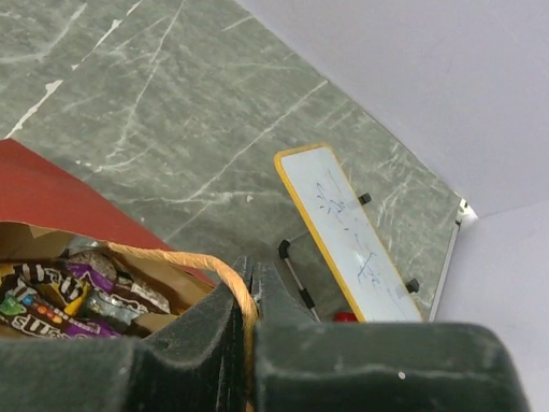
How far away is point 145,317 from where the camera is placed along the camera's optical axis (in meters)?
0.42

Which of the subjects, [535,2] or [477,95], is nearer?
[535,2]

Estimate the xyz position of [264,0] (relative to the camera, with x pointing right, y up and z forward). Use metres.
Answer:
(-0.014, 0.299, 0.619)

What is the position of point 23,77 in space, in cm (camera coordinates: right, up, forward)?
(-27.6, 14.0, 46.0)

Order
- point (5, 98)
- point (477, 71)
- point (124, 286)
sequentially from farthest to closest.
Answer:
point (477, 71) → point (5, 98) → point (124, 286)

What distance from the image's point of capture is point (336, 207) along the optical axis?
50.5cm

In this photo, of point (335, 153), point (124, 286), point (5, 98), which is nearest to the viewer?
point (124, 286)

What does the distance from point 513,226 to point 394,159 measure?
0.733 feet

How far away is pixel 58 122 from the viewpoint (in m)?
0.47

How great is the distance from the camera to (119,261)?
0.41 metres

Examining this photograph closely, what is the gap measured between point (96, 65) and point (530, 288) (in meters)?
0.65

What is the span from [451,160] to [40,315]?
63.3cm

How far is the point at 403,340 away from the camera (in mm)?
44

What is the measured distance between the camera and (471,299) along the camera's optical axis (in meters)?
0.67

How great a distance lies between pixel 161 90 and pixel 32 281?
0.911ft

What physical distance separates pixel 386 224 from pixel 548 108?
26.5 cm

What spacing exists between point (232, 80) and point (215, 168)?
0.447 ft

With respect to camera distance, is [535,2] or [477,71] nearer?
[535,2]

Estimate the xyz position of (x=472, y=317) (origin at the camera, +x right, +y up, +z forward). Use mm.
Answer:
(303, -171, 642)

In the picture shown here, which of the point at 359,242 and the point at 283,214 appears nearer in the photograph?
the point at 359,242

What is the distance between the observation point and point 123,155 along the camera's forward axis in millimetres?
490

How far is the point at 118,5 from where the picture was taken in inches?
21.11

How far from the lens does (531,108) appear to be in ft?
1.86
